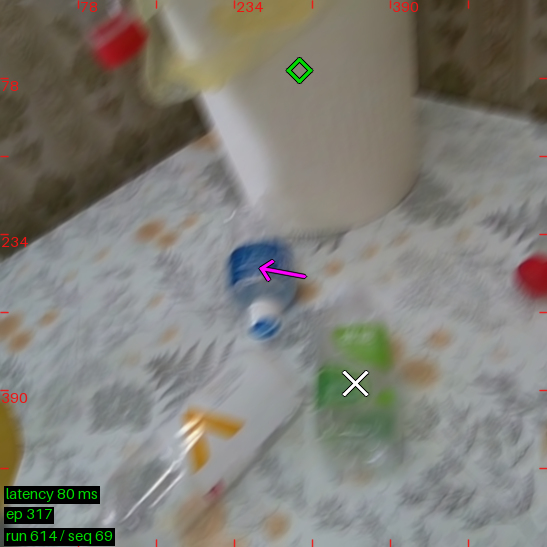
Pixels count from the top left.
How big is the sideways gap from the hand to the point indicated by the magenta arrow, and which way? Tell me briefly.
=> I'd say 1 cm to the left.
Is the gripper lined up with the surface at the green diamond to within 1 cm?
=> No
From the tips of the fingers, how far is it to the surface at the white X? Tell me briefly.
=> It's 30 cm.
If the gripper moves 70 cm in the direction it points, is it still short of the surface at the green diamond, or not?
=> No
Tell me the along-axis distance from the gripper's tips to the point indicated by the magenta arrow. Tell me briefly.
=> About 36 cm along the axis.
